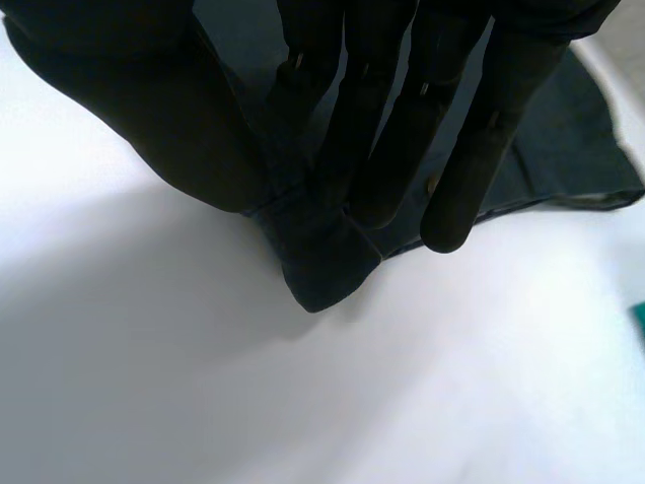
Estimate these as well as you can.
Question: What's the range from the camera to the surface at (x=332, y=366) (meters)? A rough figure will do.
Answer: Roughly 0.16 meters

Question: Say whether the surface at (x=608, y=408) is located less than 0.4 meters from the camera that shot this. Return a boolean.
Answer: True

